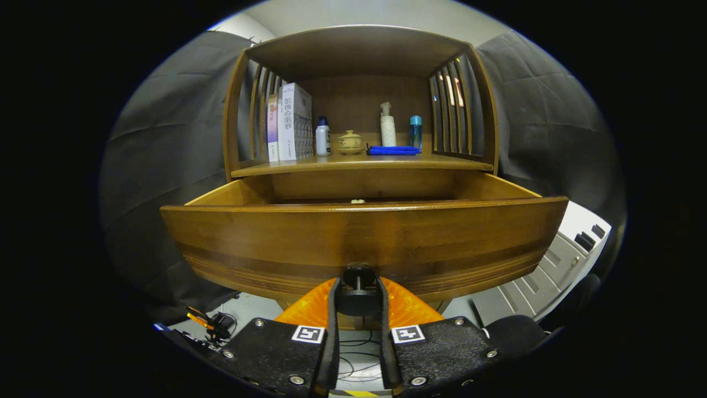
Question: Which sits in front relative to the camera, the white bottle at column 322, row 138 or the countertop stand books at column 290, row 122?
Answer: countertop stand books

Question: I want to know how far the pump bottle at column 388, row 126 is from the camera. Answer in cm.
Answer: 49.4

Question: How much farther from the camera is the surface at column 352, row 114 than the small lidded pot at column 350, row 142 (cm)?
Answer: 7.5

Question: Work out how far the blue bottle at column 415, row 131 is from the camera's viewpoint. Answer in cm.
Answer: 48.7

